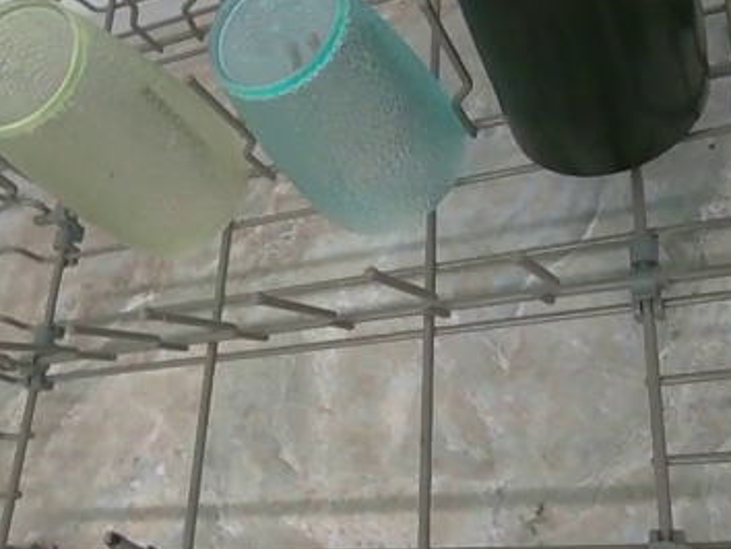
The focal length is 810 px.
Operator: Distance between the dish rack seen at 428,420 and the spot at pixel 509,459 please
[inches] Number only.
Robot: 1.6
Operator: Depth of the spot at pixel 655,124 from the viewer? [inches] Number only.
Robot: 11.3
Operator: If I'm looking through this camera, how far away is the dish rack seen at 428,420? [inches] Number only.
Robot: 13.9
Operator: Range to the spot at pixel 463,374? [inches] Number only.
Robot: 13.9
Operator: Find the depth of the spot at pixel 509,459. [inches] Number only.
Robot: 13.0
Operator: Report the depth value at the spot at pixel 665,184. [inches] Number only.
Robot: 13.5
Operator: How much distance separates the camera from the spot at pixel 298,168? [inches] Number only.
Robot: 12.3
